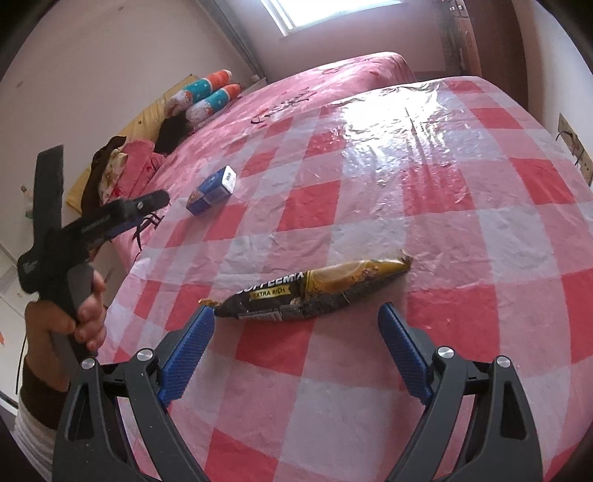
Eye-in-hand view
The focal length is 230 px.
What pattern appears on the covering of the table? A checked pattern
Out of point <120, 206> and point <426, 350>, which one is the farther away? point <120, 206>
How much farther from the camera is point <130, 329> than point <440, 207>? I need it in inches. about 3.8 in
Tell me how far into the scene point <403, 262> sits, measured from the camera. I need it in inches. about 4.7 in
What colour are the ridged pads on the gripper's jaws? The ridged pads on the gripper's jaws are blue.
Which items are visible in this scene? A table with a plastic-looking cover, a snack wrapper, a small box, a bed, a window, a hand holding a black device and a pair of gripper jaws are visible.
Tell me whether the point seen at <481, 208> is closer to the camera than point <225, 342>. yes
